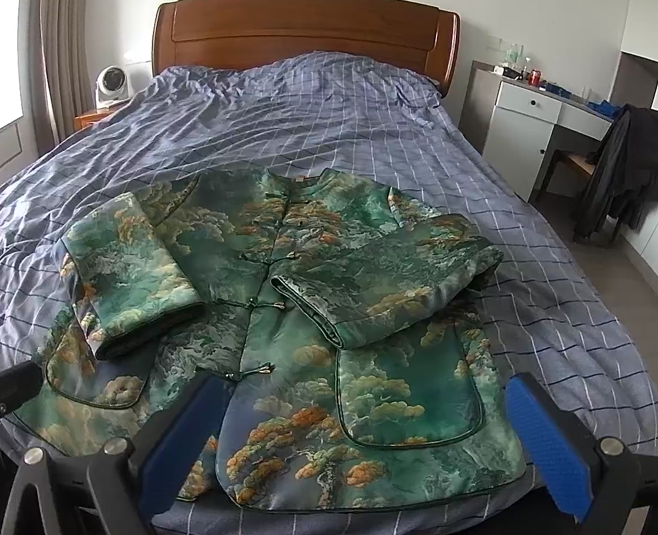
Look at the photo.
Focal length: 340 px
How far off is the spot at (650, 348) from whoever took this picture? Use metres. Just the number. 1.01
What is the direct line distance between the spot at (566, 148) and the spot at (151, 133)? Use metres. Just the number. 2.32
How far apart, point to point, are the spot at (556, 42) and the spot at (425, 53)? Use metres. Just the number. 0.99
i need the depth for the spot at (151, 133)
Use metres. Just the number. 0.99
